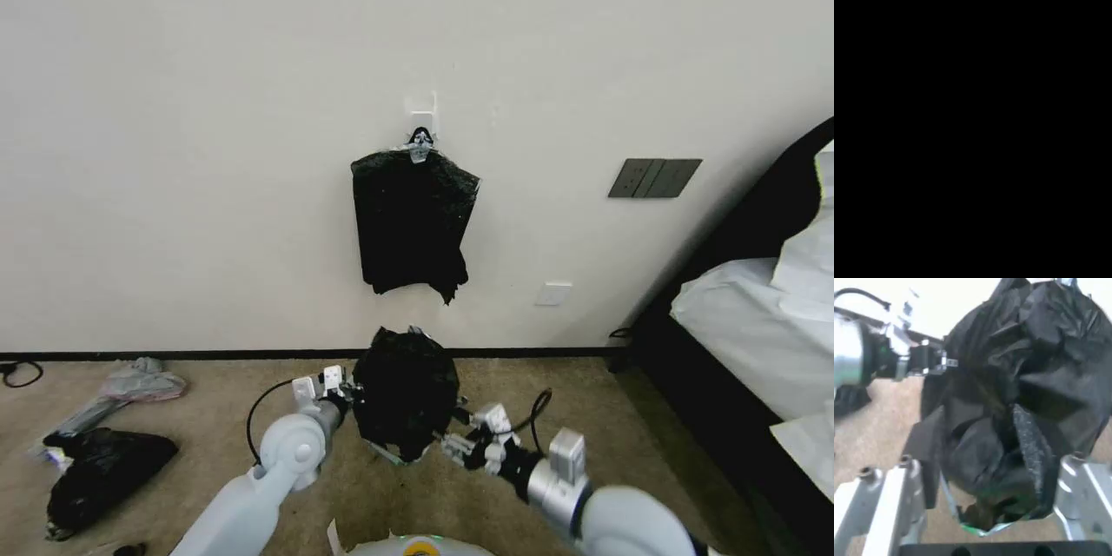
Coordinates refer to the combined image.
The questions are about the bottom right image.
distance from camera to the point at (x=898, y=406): 81.5cm
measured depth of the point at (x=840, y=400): 78.6cm
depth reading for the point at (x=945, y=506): 55.7cm
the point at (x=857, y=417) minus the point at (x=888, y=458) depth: 14.2cm
